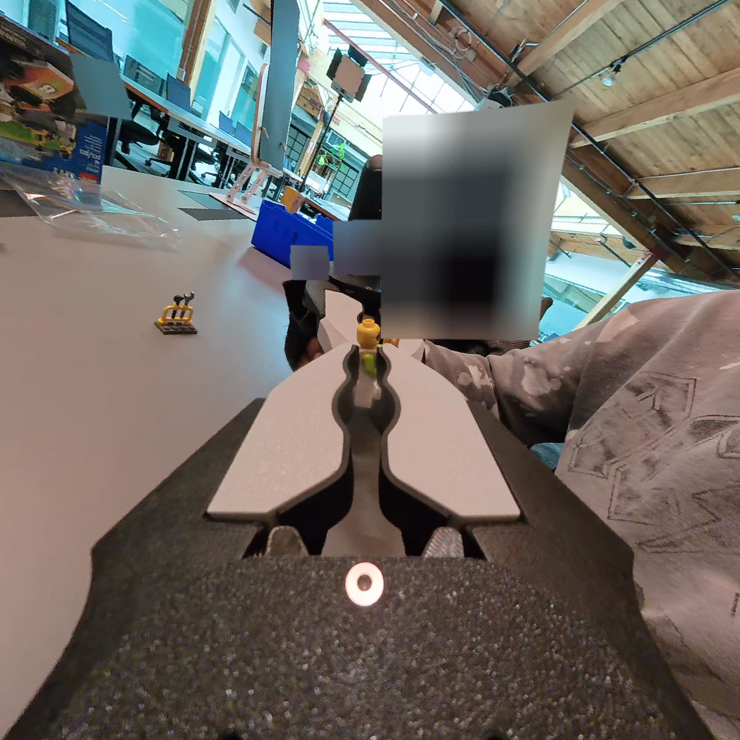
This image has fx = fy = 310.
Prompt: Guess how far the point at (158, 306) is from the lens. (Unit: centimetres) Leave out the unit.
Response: 31.0

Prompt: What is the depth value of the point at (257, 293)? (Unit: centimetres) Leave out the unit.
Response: 47.8

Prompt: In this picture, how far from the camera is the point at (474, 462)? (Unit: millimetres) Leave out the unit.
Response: 75

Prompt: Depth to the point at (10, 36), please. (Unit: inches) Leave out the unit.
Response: 12.0

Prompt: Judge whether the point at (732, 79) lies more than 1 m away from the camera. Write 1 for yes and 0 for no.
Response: 1

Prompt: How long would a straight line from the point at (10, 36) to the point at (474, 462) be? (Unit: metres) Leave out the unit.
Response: 0.565

